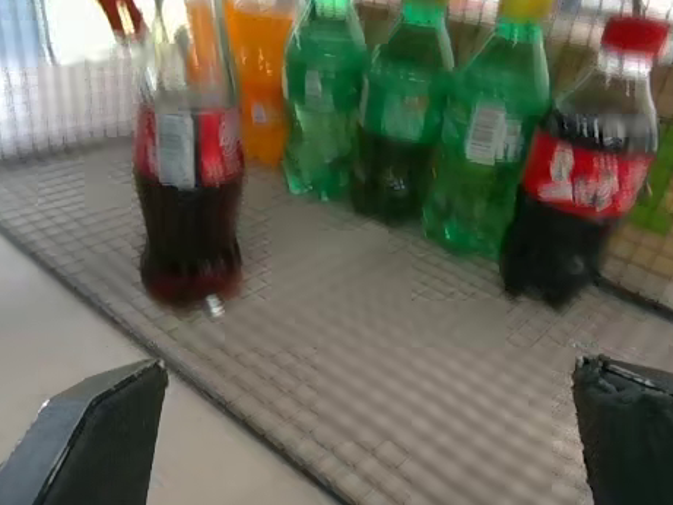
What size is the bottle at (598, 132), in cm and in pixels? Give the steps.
True size ≈ 15.9 cm
Edges: (539, 293), (642, 17)
Apparent size = √((642 − 539)² + (293 − 17)²) = 295 px
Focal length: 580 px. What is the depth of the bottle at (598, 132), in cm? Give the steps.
Distance from the camera = focal length × true size / apparent size = 580 × 15.9 / 295 = 31.3 cm
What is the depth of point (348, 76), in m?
0.401
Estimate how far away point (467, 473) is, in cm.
24.7
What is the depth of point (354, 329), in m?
0.328
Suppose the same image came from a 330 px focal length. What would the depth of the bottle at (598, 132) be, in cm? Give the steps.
Distance from the camera = focal length × true size / apparent size = 330 × 15.9 / 295 = 17.8 cm
